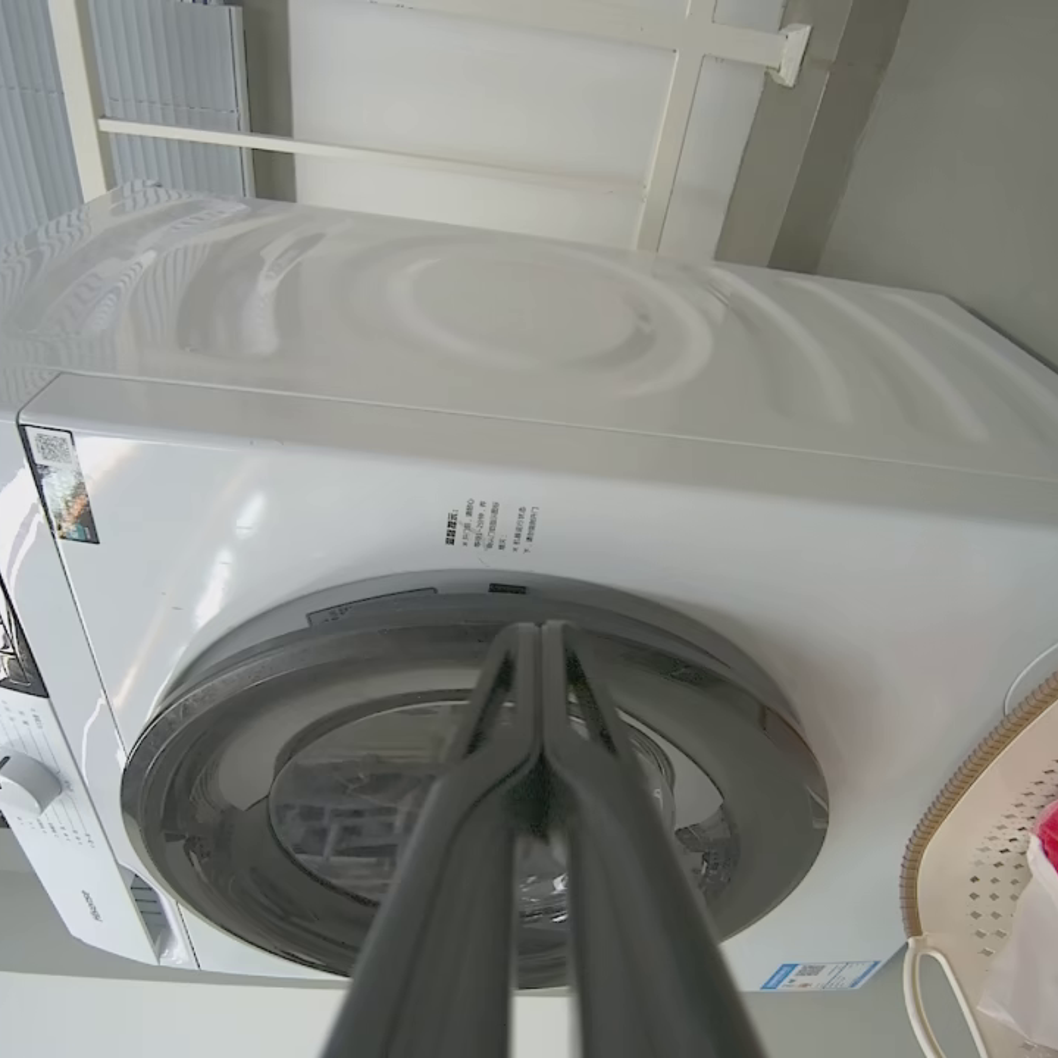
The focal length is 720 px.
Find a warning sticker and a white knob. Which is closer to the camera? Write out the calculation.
Warning sticker: pixel (803, 974), depth ≈ 73.2 cm
White knob: pixel (12, 781), depth ≈ 56.8 cm
Comparison: 56.8 < 73.2
Answer: white knob
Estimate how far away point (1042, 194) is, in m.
0.659
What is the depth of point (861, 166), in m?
0.988
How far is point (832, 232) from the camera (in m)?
1.056
